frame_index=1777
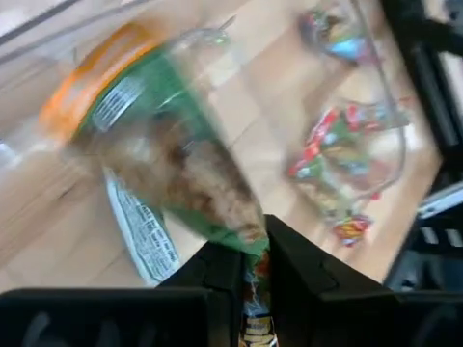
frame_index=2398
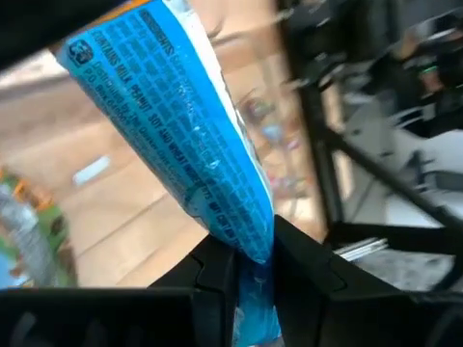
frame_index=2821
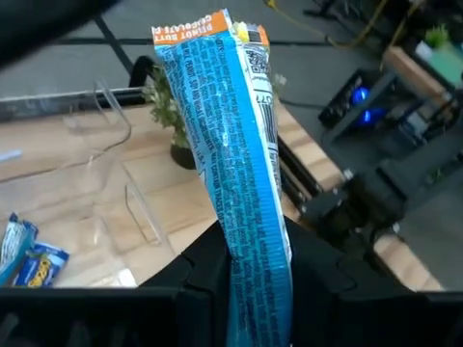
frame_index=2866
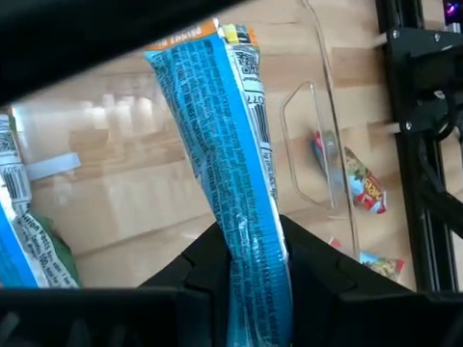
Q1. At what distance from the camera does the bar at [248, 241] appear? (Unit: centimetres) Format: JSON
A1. {"value_cm": 8.0}

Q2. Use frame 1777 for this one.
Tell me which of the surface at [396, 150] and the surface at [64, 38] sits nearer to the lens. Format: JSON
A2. {"value": "surface at [64, 38]"}

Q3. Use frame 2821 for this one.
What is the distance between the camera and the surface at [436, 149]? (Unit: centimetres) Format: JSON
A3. {"value_cm": 48.6}

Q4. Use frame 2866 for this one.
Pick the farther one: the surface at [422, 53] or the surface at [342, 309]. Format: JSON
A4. {"value": "surface at [422, 53]"}

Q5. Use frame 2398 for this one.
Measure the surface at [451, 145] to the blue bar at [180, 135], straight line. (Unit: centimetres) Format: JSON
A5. {"value_cm": 439.4}

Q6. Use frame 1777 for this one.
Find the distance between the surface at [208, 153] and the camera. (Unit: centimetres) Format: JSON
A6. {"value_cm": 7.9}

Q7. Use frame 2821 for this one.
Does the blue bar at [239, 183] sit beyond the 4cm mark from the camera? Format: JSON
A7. {"value": true}

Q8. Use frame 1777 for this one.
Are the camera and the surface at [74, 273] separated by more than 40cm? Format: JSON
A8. {"value": false}

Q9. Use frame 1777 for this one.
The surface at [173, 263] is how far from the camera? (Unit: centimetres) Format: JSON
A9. {"value_cm": 19.5}

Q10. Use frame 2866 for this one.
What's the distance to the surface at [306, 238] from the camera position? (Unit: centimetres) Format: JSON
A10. {"value_cm": 8.5}

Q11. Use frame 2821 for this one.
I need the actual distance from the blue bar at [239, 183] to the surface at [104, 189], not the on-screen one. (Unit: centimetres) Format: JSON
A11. {"value_cm": 38.2}

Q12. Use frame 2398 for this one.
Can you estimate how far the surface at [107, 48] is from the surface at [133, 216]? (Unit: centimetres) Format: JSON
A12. {"value_cm": 23.4}

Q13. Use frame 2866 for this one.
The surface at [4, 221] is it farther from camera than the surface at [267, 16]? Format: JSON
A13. {"value": false}

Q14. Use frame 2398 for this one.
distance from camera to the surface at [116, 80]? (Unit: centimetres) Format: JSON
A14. {"value_cm": 6.3}

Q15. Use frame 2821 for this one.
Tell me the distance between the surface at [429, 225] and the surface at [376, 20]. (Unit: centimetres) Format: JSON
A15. {"value_cm": 270.0}

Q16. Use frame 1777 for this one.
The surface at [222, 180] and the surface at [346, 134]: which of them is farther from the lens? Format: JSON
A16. {"value": "surface at [346, 134]"}

